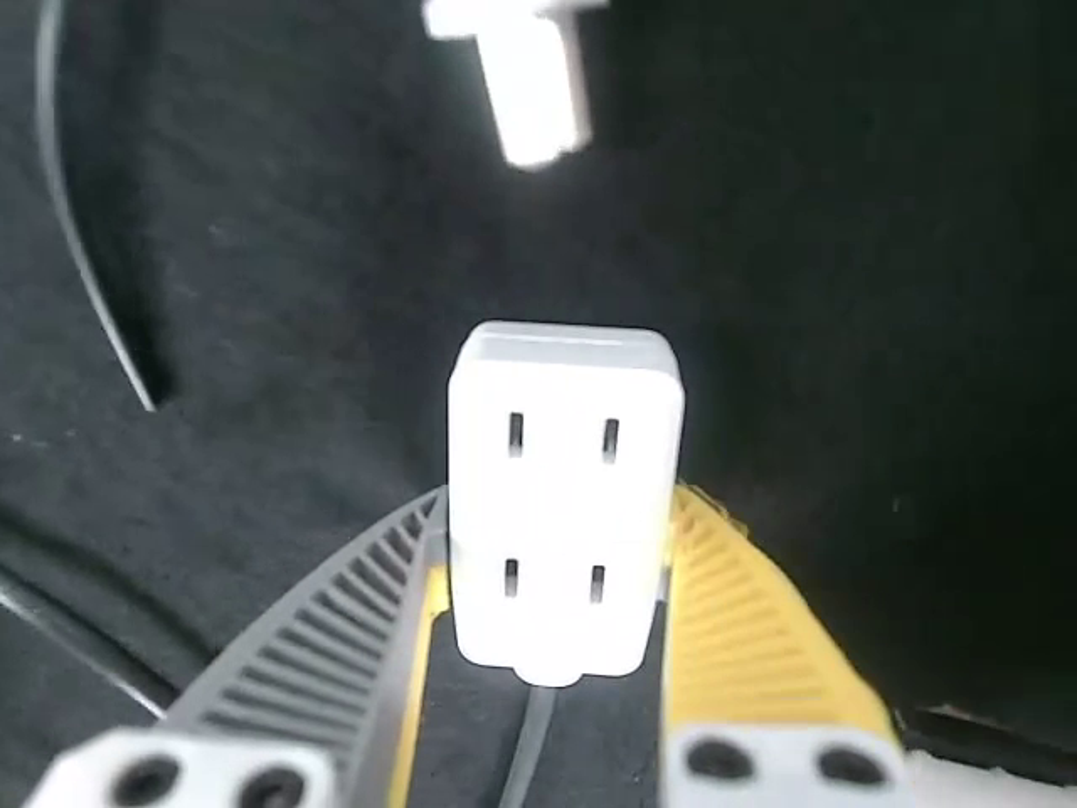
**Question:** is the plug at (566, 413) thinner than 4.6 centimeters across
Answer yes or no.
**Answer:** yes

**Question:** Tell me how far into the scene the plug at (566, 413) sits, measured from the camera. Round it. Reply in plain English.
**Answer:** The depth of the plug at (566, 413) is 10 centimeters.

**Question:** What size is the plug at (566, 413) along its longest edge? Round it. Reply in plain English.
**Answer:** The object referred to as the plug at (566, 413) is roughly 5 centimeters long.

